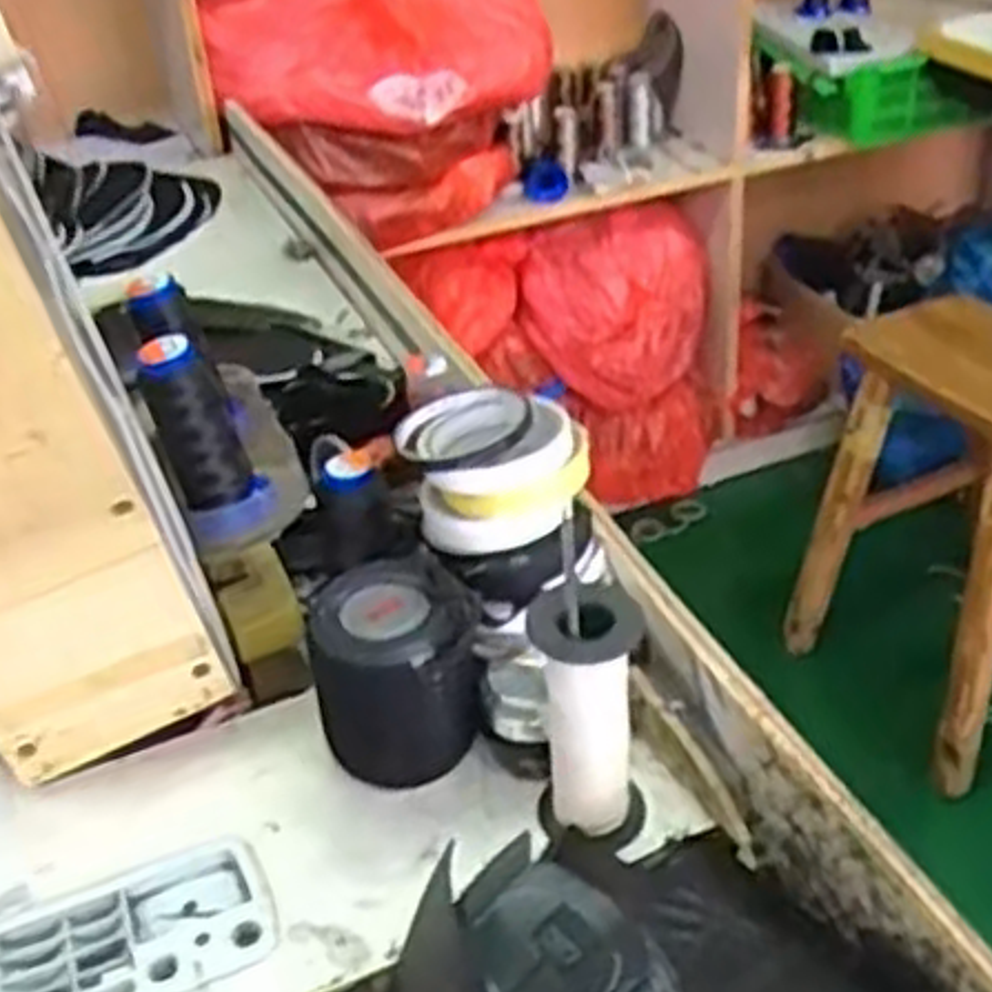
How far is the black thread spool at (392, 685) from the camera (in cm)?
71.8
